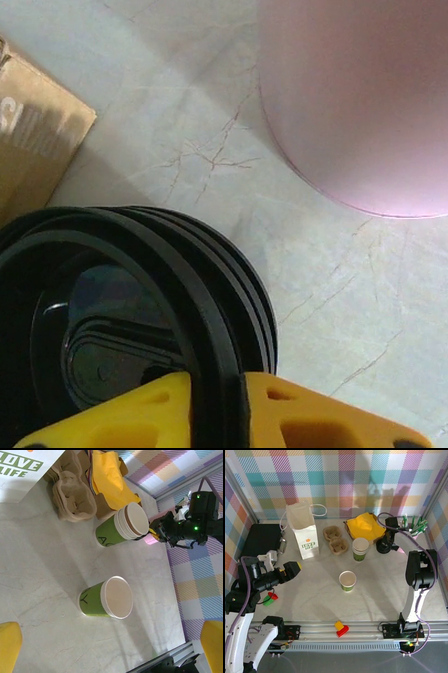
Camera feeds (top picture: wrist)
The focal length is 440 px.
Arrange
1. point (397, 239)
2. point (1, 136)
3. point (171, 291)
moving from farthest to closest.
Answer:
point (397, 239)
point (1, 136)
point (171, 291)

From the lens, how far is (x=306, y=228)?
160 mm

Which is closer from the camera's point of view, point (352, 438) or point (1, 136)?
point (352, 438)

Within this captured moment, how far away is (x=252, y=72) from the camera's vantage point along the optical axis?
163 millimetres

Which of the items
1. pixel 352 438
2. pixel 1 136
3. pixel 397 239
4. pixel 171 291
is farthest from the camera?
pixel 397 239

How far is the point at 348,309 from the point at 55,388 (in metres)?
0.102

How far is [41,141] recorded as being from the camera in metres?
0.139

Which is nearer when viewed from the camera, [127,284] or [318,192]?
[127,284]

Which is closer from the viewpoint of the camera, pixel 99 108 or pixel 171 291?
pixel 171 291

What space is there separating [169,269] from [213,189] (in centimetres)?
7.7

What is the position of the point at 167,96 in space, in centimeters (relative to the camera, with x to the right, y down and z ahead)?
(-2.2, -4.9, 16.6)

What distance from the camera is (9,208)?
14.0 centimetres

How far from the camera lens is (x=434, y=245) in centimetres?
15.5

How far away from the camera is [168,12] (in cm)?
16.7

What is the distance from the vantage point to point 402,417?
15.5cm

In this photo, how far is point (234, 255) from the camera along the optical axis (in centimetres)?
13.3

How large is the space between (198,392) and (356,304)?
0.293 feet

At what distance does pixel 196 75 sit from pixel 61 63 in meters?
0.054

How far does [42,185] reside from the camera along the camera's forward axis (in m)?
0.153

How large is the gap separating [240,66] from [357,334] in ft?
0.353

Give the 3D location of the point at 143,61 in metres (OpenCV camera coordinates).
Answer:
(-0.031, -0.063, 0.167)

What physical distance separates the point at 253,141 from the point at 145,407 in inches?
4.41

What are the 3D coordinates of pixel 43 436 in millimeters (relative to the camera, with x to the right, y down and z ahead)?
(-27, 32, 63)
